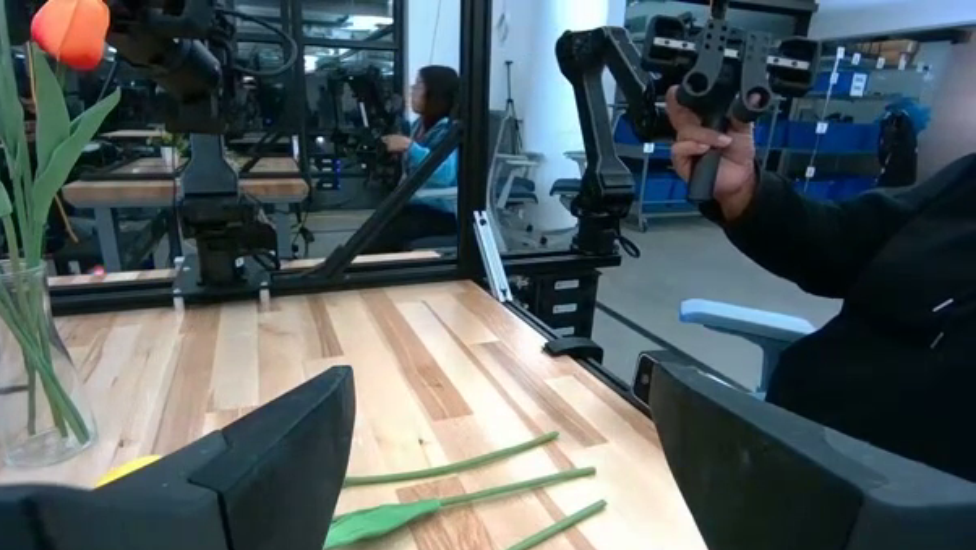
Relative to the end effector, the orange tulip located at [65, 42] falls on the left.
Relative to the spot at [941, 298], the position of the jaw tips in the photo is lower.
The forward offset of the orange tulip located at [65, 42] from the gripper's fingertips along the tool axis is 24.7 centimetres.
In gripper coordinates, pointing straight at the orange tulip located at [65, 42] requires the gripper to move up.
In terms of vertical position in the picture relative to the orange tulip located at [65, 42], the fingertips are further down.
